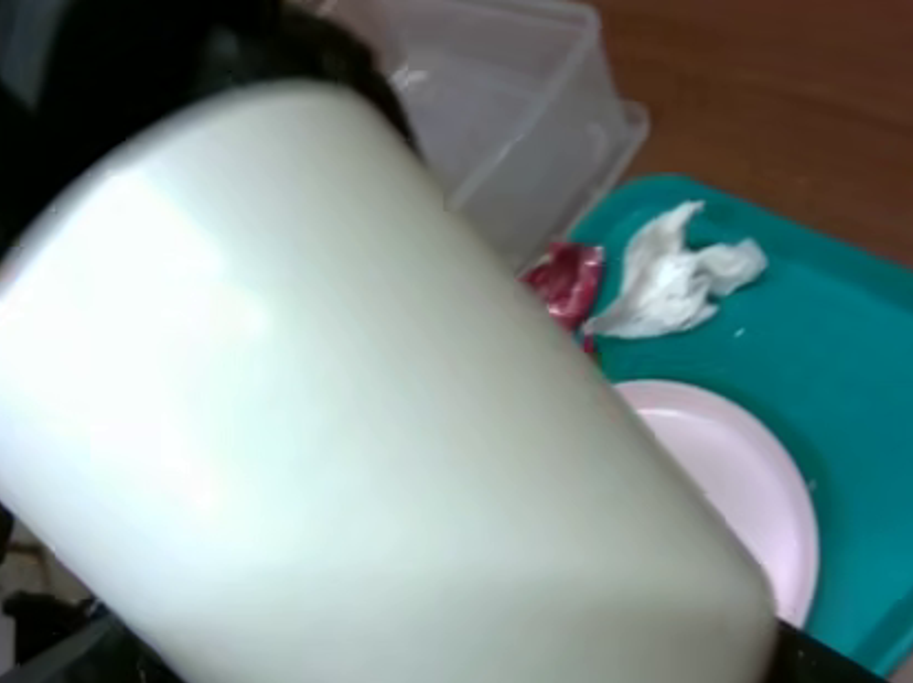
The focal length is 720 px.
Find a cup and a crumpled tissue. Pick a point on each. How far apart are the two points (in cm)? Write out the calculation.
Cup: at (358, 419), depth ≈ 6.8 cm
Crumpled tissue: at (675, 265), depth ≈ 42.3 cm
Gap across the image ≈ 16.8 cm
Depth gap = 42.3 - 6.8 = 35.5 cm
Total distance = √(gap across the image² + depth gap²) = √(16.8² + 35.5²) = 39.3 cm
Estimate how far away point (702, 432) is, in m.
0.40
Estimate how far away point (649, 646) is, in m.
0.07
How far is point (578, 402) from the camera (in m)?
0.08
